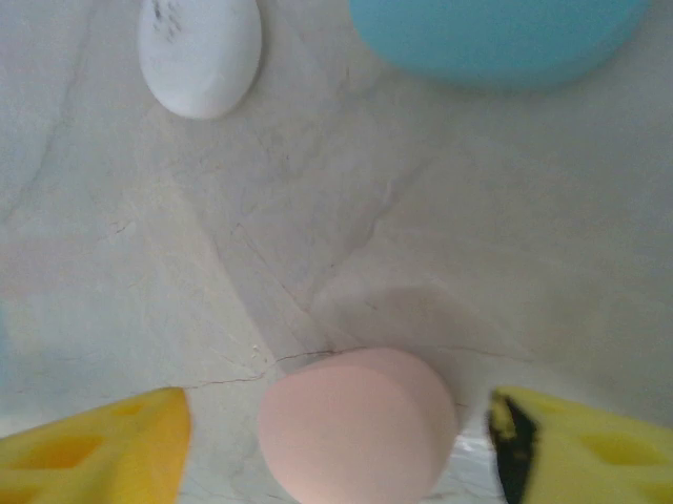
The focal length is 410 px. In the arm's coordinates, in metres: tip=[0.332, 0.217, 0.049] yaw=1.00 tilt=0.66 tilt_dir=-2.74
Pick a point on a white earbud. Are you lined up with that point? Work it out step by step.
White earbud: at (200, 53)
Going straight down, the gripper lands at: (386, 372)
Error right in the picture ≈ -0.058 m
Error up in the picture ≈ 0.094 m
Picture right, in the arm's axes = (cos(yaw), sin(yaw)) = (cos(1.00), sin(1.00)) = (0.540, 0.841)
Picture up, in the arm's axes = (-sin(yaw), cos(yaw)) = (-0.841, 0.540)
Move = error right × picture right + error up × picture up = -0.058 × (0.540, 0.841) + 0.094 × (-0.841, 0.540) = (-0.110, 0.002) m
New position = tip + move = (0.332, 0.217) + (-0.110, 0.002) = (0.222, 0.219) m
Length of the move = √((-0.110)² + 0.002²) = 0.110 m
Lined up (within 0.02 m)? 0.110 ≥ 0.02, so no
